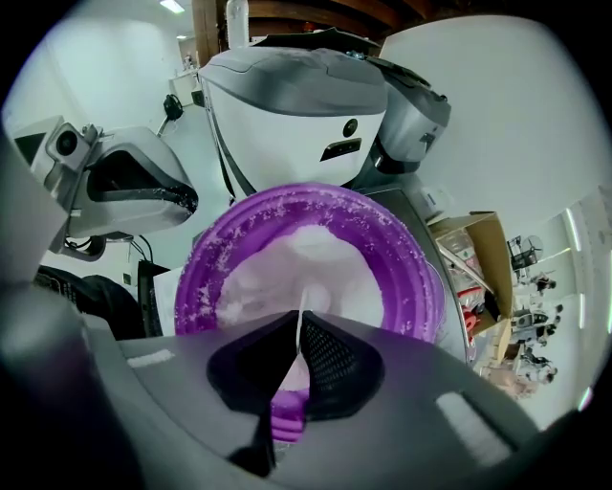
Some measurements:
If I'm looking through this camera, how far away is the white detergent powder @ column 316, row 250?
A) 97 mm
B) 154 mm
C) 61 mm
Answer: B)
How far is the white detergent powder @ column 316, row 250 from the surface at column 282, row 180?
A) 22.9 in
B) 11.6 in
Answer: B)
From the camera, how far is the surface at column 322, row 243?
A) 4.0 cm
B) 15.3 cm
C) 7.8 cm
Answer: B)
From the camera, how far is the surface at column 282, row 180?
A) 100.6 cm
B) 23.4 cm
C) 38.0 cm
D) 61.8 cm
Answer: C)
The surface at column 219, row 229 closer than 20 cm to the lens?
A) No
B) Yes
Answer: B)
